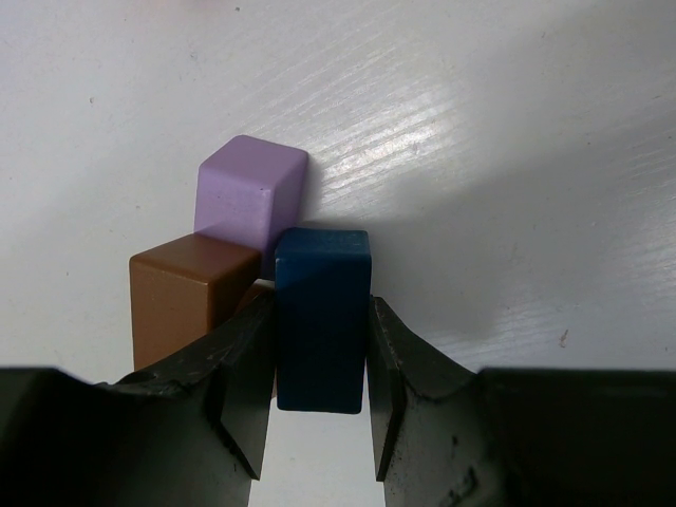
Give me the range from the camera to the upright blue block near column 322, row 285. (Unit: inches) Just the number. 5.0
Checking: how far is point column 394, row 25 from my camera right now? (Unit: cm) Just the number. 13.0
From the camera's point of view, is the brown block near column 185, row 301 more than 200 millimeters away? no
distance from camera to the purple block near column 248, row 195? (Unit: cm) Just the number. 13.7
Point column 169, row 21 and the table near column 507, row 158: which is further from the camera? point column 169, row 21
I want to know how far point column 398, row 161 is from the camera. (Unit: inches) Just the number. 5.6
